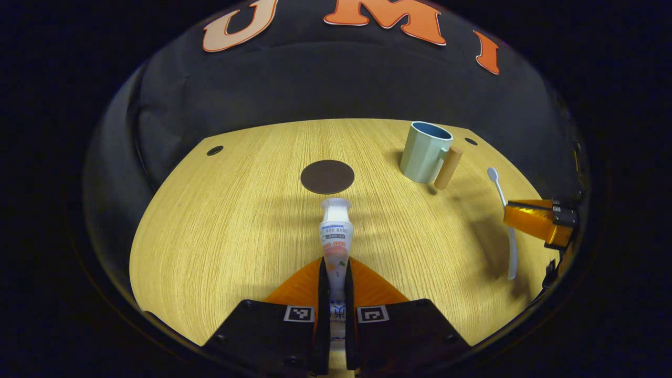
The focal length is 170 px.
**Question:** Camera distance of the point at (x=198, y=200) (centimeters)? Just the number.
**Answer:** 23

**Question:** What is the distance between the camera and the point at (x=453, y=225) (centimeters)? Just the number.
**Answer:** 19

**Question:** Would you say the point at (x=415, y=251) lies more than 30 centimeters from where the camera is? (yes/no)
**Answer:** No.

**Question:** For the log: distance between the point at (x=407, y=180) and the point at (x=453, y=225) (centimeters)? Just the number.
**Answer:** 11

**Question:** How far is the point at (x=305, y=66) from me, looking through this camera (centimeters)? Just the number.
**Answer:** 35

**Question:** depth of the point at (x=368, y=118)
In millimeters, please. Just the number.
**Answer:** 505

